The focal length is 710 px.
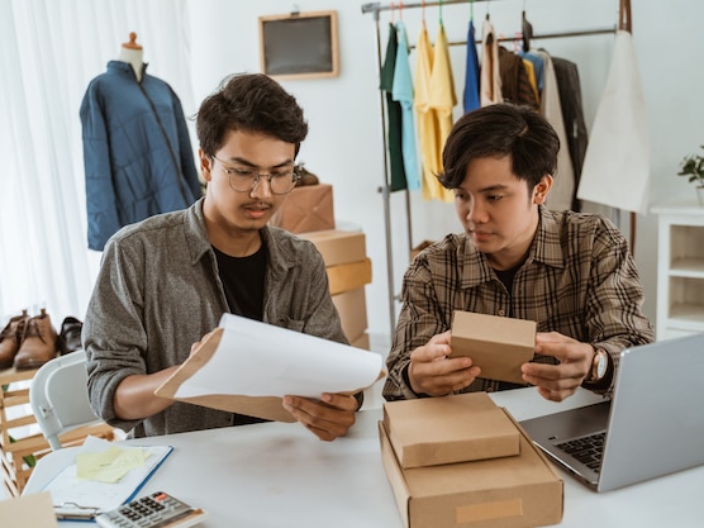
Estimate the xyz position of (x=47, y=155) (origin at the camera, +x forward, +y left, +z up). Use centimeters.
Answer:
(287, 122, 44)

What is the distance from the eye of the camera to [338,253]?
3.12 metres

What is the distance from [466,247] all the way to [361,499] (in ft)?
2.37

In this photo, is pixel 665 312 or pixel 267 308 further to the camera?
pixel 665 312

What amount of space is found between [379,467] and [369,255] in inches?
121

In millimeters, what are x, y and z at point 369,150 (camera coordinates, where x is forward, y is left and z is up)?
(4069, -98, 652)

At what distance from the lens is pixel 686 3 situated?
323 centimetres

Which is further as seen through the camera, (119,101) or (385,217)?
(385,217)

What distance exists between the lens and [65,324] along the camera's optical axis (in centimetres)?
240

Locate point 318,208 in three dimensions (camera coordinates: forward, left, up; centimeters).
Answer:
(316, 15, 25)

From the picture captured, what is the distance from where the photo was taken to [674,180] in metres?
3.39

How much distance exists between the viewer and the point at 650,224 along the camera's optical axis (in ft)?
11.4

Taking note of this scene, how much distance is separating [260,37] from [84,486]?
3.41m

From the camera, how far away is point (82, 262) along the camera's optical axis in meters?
3.03

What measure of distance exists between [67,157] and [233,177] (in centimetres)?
181

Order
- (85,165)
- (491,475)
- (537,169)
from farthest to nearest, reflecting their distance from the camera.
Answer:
(85,165) → (537,169) → (491,475)

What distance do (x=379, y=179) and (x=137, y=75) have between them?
1655 mm

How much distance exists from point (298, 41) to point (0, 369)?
8.27 ft

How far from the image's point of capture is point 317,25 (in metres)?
3.98

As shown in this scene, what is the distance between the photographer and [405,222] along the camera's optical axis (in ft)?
13.4

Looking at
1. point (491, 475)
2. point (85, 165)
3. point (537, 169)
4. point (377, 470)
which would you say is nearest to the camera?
point (491, 475)

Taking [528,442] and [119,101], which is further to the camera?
[119,101]

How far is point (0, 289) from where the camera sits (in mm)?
2697
